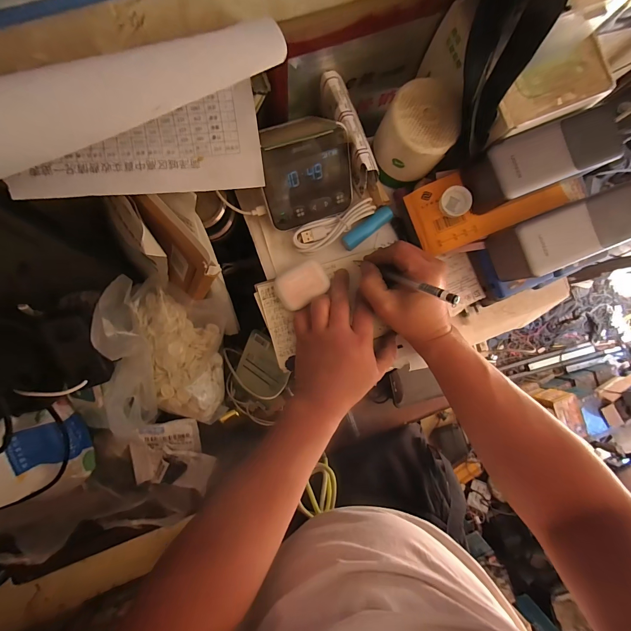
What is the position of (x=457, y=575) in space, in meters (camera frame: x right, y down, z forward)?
(0.137, 0.251, 0.301)

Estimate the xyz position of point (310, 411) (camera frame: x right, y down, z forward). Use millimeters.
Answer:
(-5, 97, 313)

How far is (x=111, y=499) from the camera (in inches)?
19.74

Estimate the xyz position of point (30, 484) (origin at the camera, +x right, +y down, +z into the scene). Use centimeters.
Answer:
(-37.1, 22.0, 40.5)

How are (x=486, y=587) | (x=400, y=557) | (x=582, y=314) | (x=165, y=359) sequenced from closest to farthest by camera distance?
(x=400, y=557) → (x=486, y=587) → (x=165, y=359) → (x=582, y=314)

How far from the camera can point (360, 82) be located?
33.9 cm

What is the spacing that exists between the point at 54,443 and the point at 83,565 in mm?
1213

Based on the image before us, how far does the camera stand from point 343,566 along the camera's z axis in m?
0.27

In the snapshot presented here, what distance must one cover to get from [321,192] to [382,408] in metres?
0.40

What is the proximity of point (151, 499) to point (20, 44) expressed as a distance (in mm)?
576

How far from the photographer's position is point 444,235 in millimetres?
336

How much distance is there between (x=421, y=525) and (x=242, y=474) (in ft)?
0.72

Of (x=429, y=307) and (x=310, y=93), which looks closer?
(x=429, y=307)

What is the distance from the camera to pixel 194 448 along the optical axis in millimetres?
496

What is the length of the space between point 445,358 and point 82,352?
1.405 feet

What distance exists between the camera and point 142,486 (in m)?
0.52

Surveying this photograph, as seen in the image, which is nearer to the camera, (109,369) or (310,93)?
(310,93)

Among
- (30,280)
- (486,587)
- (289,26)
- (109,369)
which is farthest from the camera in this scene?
(109,369)

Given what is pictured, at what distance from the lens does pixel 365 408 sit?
56.8 centimetres

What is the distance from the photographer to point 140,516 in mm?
527

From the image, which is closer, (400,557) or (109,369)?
(400,557)

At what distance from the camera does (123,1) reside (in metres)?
0.20

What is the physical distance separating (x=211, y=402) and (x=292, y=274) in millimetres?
255
